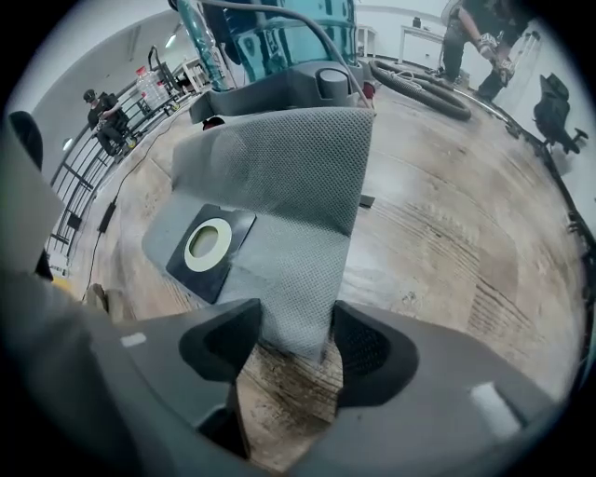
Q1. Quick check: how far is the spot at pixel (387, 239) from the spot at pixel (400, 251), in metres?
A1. 0.019m.

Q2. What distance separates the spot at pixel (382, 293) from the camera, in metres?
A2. 0.122m.

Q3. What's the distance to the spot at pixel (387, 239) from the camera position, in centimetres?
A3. 14.0cm.

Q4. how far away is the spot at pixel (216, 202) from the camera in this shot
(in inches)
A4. 7.4in.

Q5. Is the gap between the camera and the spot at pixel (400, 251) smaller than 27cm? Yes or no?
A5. Yes.

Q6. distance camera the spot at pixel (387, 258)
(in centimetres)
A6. 13.3cm.

